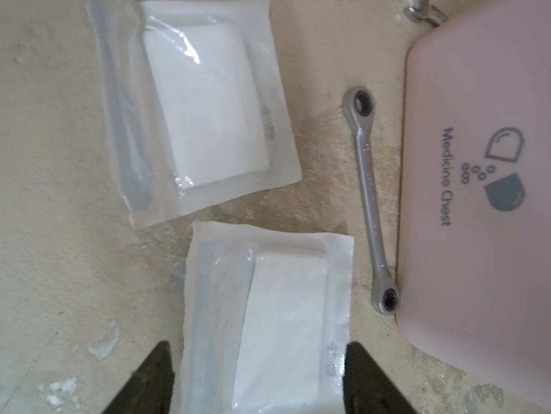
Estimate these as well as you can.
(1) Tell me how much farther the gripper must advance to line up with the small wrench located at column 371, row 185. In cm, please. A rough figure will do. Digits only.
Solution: 12
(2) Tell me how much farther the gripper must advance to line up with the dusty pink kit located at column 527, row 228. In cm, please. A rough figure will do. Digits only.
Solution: 5
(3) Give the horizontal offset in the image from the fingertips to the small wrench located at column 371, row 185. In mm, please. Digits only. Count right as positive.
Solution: 74
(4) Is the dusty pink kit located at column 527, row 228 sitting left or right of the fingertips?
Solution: right
